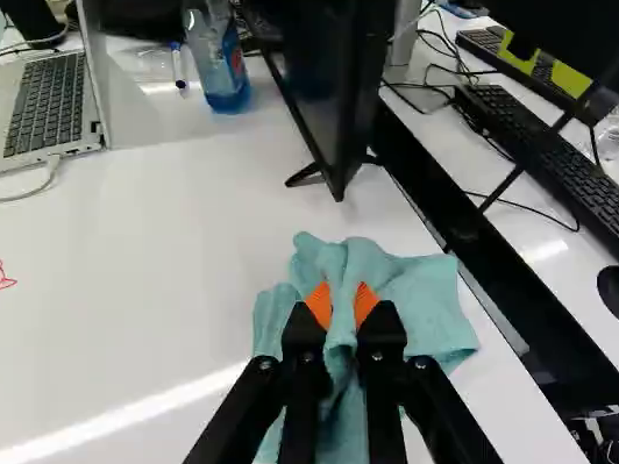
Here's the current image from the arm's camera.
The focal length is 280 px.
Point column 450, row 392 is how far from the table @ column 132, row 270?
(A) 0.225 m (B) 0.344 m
B
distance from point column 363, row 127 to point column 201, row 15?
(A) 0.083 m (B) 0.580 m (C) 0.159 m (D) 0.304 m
D
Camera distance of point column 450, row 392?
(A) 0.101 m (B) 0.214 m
A
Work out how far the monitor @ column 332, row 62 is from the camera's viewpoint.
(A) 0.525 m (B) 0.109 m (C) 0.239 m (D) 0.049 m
C
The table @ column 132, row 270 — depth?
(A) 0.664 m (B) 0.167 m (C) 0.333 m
C
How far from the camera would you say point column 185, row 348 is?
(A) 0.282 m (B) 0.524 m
A
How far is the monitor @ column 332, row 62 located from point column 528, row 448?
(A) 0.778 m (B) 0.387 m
B
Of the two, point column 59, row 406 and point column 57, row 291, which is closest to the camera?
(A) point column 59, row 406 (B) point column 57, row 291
A
